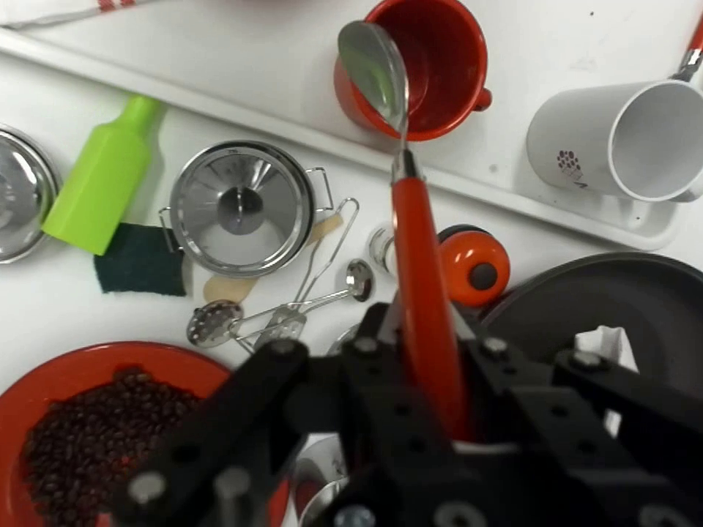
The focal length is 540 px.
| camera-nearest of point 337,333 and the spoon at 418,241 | The spoon at 418,241. |
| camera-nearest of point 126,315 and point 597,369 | Point 597,369. |
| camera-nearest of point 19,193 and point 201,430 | Point 201,430. |
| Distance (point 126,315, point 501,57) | 0.36 m. |
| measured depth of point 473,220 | 0.45 m. |
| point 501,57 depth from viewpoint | 0.43 m. |
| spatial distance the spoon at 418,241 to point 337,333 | 0.30 m. |
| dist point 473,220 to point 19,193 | 0.34 m. |
